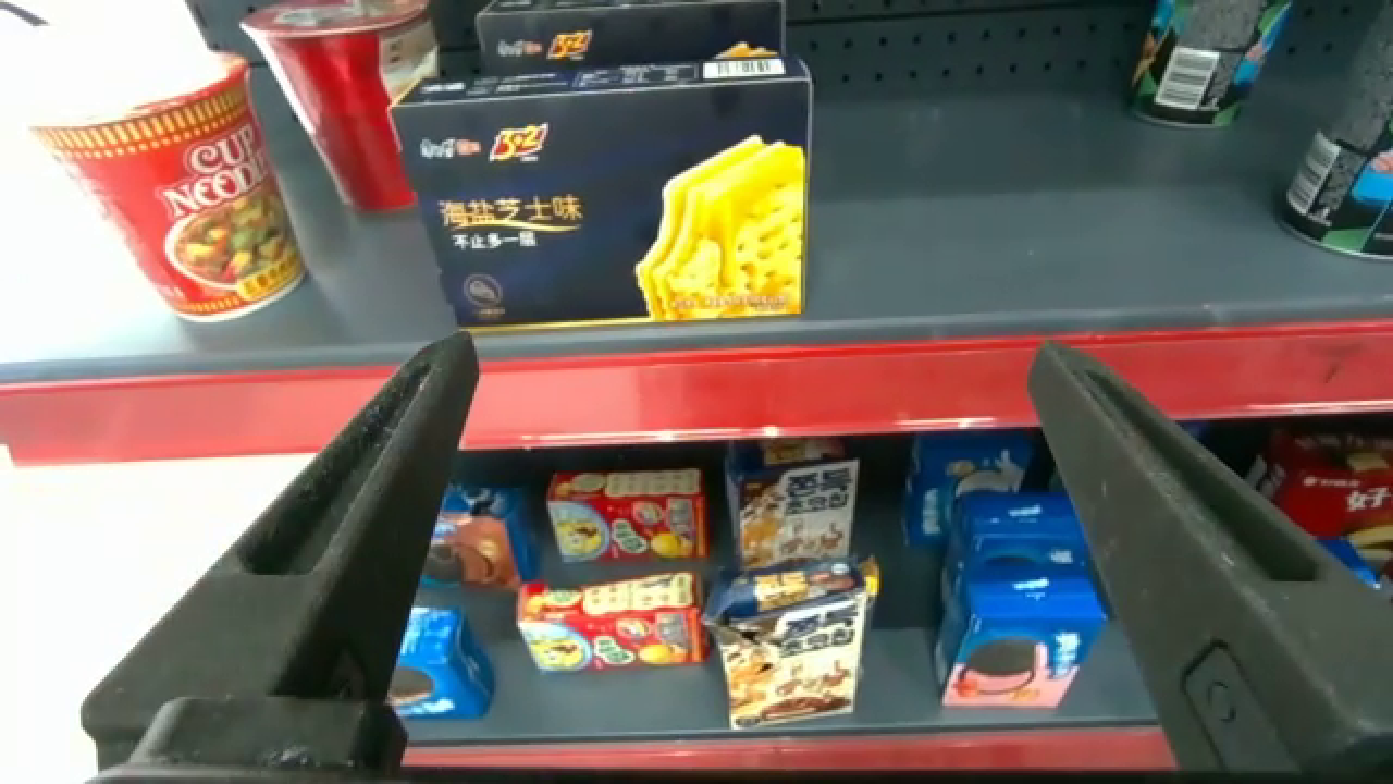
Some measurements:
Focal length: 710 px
Based on this photo, what's the distance between the dark blue box at (612,177) and the noodle cup at (351,53) (meters)?
Around 0.178 meters.

How long is the dark blue box at (612,177) physically (meters)?
It's 0.154 meters long.

What's the actual width across the dark blue box at (612,177) (meters)?
It measures about 0.101 meters.

Find the distance between the chips can at (170,164) and the camera. In meters, please.
It's about 0.294 meters away.

Can you tell me whether the noodle cup at (351,53) or the dark blue box at (612,177) is closer to the camera?
the dark blue box

